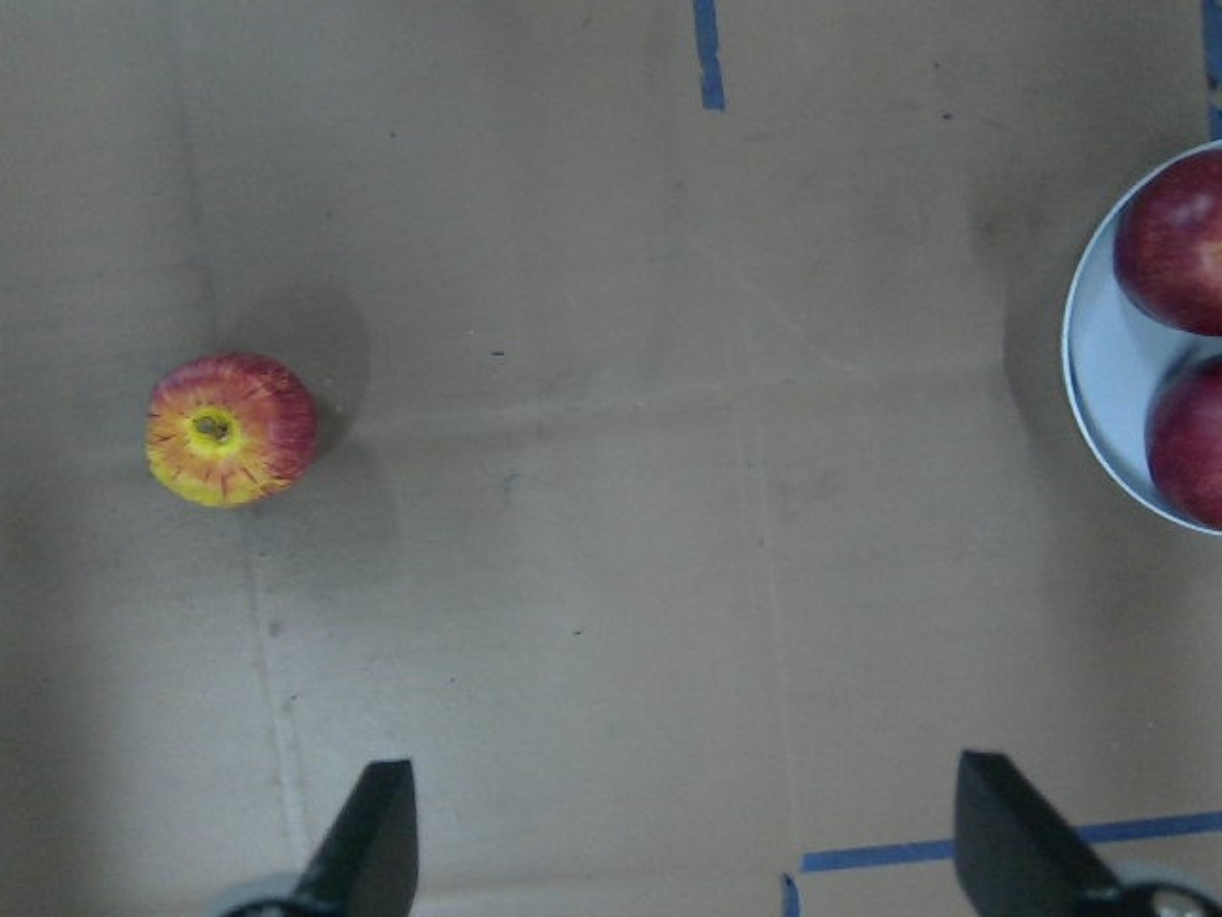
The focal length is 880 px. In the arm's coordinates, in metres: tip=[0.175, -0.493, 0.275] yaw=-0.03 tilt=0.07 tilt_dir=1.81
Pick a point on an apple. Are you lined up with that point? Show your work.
Apple: pixel (231, 434)
Where the gripper would land: (653, 562)
Error right in the image ≈ -0.178 m
Error up in the image ≈ 0.066 m
Image right, in the arm's axes = (cos(yaw), sin(yaw)) = (cos(-0.03), sin(-0.03)) = (1.000, -0.030)
Image up, in the arm's axes = (-sin(yaw), cos(yaw)) = (0.030, 1.000)
Move = error right × image right + error up × image up = -0.178 × (1.000, -0.030) + 0.066 × (0.030, 1.000) = (-0.176, 0.071) m
Target = tip + move = (0.175, -0.493) + (-0.176, 0.071) = (-0.001, -0.422) m
Distance to move = √((-0.176)² + 0.071²) = 0.190 m
Lined up (within 0.02 m)? 0.190 ≥ 0.02, so no
